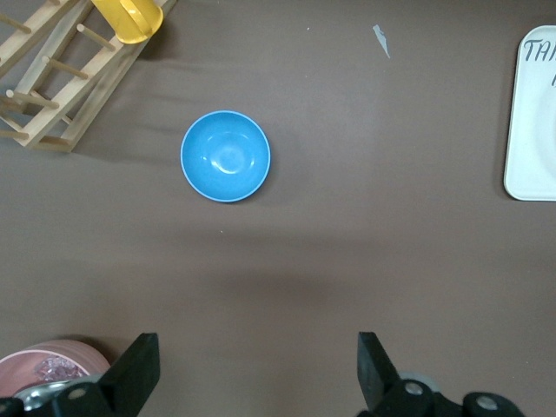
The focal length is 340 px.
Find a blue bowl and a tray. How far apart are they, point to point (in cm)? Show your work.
Blue bowl: at (226, 156), depth ≈ 53.9 cm
Tray: at (526, 156), depth ≈ 53.7 cm
Difference in the image plane ≈ 48.2 cm
Depth difference = 53.9 - 53.7 = 0.2 cm
Total distance = √(difference in the image plane² + depth difference²) = √(48.2² + 0.2²) = 48.2 cm
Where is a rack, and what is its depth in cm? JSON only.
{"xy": [72, 92], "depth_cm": 47.6}
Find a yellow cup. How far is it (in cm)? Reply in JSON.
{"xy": [129, 17], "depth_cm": 43.9}
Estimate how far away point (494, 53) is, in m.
0.519
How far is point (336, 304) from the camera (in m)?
0.580
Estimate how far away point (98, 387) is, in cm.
10.8
